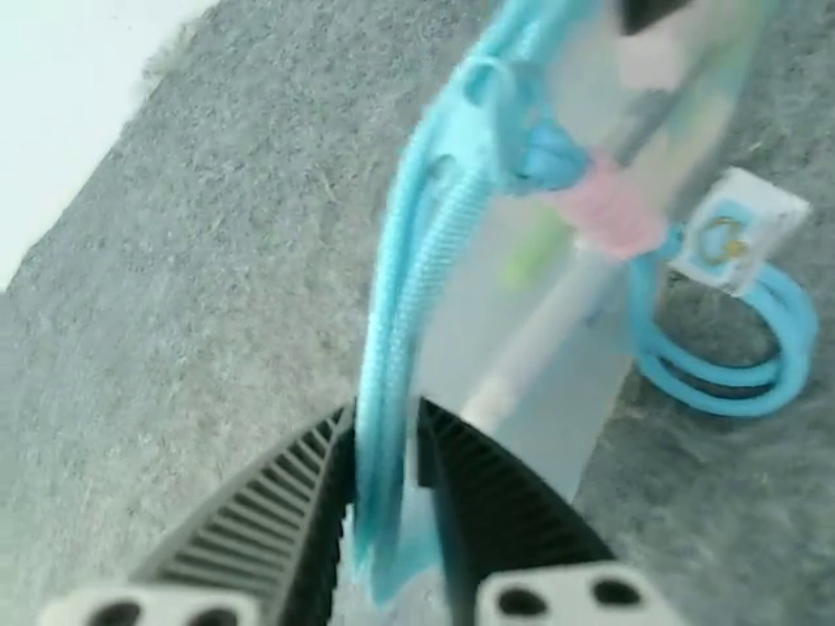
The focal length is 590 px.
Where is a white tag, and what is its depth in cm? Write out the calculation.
Location: (746, 215)
Edges: (698, 281), (772, 185)
Span in pixels = sqrt((772 - 698)^2 + (281 - 185)^2) = 121 px
Real span: about 3.4 cm
Distance = focal length * real span / span in pixels = 590 * 3.4 / 121 = 16.6 cm
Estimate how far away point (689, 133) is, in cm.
17.6
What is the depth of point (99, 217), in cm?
29.9
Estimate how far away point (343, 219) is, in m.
0.235
